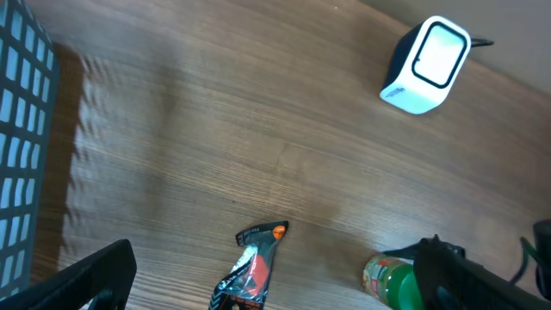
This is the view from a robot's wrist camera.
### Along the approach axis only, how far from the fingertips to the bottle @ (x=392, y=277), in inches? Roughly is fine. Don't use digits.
Seven inches.

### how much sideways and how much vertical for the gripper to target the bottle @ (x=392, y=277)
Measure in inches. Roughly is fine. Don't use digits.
Six inches to the right, nine inches down.

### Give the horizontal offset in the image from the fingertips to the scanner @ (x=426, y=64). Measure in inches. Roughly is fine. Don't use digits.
Nine inches to the right.

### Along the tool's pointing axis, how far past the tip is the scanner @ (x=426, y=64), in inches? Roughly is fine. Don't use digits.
Fourteen inches.

